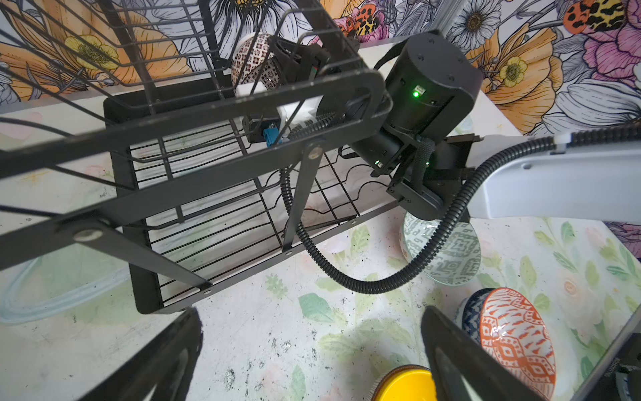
Wrist camera up/down from the gripper axis toward the dish rack seen at (168, 130) ... Up.
gap fingertips the pale green patterned bowl seen at (455, 265) ... 0.329 m.
the dish rack seen at (168, 130) camera depth ... 0.087 m.
lateral correction for the dish rack seen at (168, 130) ... Left.
